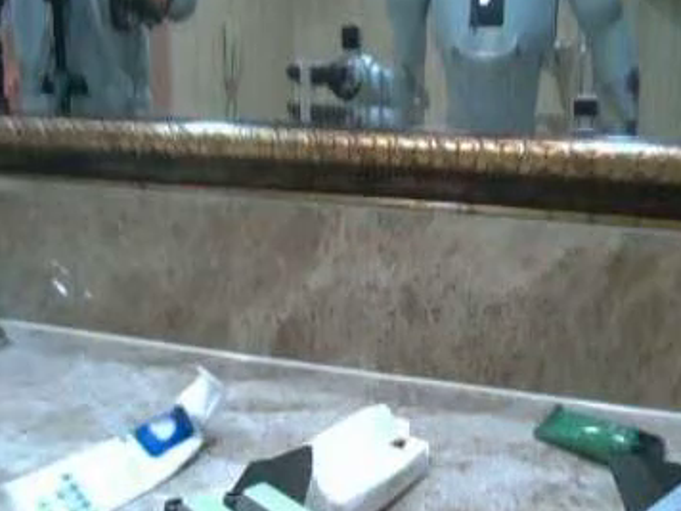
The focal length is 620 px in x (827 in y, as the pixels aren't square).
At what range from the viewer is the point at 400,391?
57.9 cm

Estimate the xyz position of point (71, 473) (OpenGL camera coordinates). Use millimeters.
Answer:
(-178, -110, -447)

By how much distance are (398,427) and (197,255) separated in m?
0.290

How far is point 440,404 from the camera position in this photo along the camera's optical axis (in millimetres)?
549

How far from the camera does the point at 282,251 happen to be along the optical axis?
0.635 meters

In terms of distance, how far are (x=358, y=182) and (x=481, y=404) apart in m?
0.192

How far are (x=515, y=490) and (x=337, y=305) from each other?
0.247m

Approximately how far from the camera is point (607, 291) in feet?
1.717

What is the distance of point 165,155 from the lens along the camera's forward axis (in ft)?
2.169

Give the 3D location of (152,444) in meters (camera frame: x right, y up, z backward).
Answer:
(-0.134, -0.104, -0.475)

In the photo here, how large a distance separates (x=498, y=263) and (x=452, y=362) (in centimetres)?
8.5

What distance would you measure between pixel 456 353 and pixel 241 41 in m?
2.348

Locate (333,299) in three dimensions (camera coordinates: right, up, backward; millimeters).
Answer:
(-5, -33, -621)

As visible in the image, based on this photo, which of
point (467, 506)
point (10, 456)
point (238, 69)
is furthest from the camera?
point (238, 69)

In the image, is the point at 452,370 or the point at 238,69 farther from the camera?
the point at 238,69

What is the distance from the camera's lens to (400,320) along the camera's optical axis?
59.7cm

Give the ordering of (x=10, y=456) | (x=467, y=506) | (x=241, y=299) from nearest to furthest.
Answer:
(x=467, y=506)
(x=10, y=456)
(x=241, y=299)

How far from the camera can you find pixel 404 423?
1.621 feet

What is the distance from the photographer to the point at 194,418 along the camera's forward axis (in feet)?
1.606

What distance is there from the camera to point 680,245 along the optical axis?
0.497m

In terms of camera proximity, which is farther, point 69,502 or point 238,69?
point 238,69

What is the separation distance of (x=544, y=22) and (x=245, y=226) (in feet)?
3.031

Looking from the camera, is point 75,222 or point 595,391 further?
point 75,222
